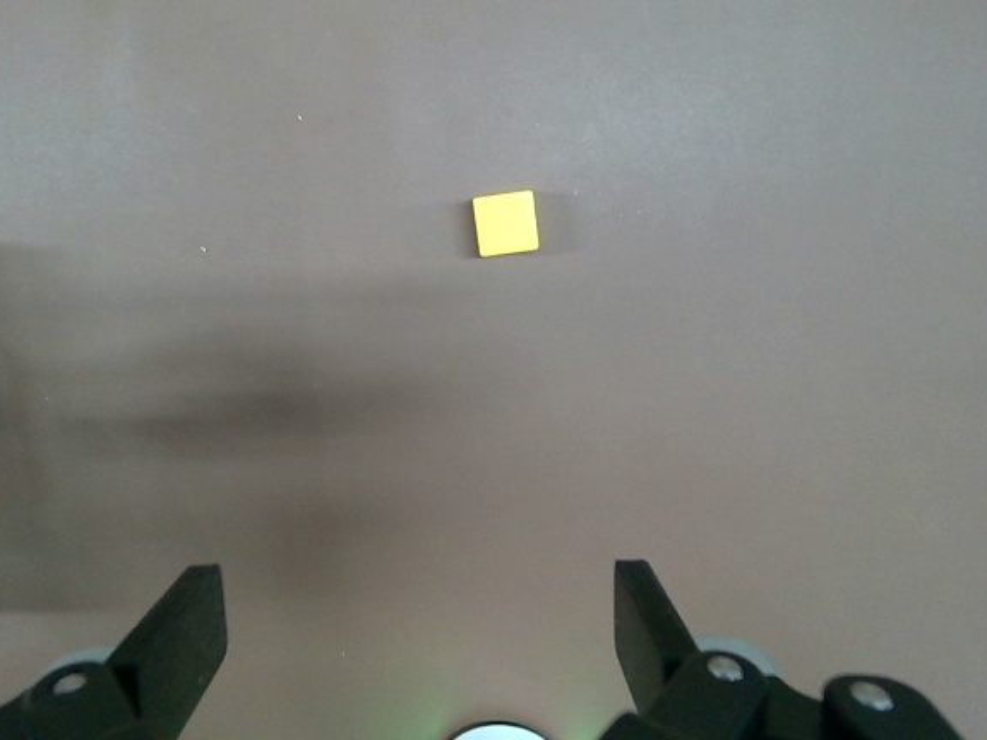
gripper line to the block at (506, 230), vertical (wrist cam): Up by 10 cm
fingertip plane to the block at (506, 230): 41 cm
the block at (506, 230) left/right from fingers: Right by 5 cm
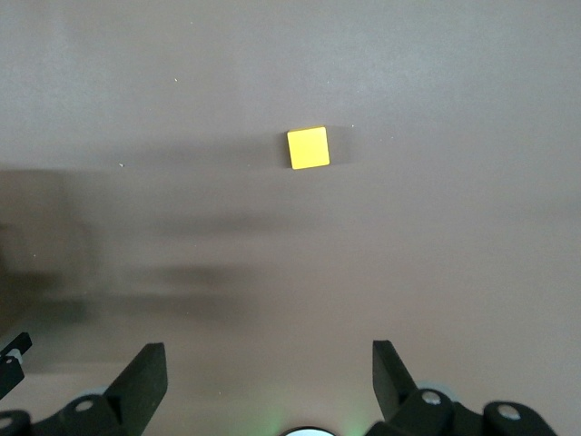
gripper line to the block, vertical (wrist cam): Up by 12 cm
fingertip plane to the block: 31 cm
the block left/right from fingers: Right by 3 cm
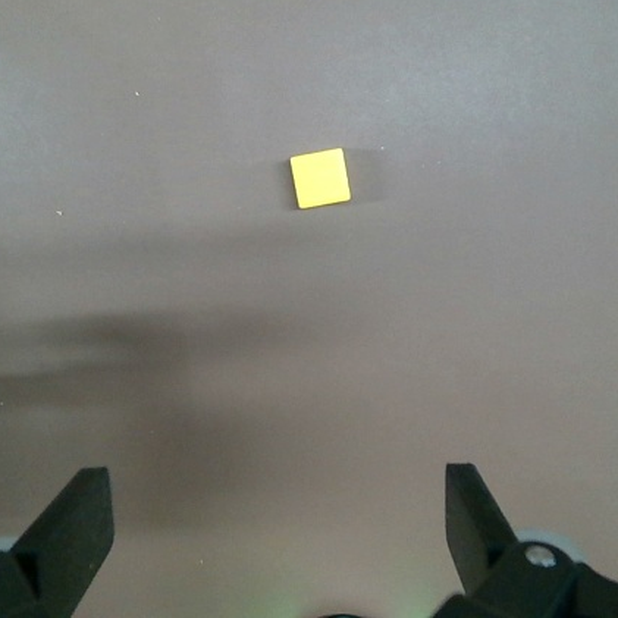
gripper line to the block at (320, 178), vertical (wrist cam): Up by 10 cm
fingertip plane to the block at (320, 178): 39 cm
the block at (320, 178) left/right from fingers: Right by 2 cm
